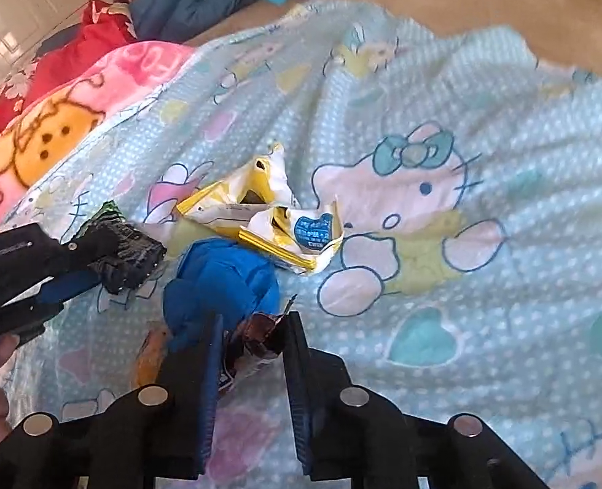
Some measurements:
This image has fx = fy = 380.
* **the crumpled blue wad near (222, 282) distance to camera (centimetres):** 17
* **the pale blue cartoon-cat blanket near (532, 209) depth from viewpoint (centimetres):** 15
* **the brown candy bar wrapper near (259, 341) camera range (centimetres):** 13
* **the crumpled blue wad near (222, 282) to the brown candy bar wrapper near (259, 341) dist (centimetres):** 5
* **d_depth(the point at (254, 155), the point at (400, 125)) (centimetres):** 4
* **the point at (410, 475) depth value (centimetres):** 6
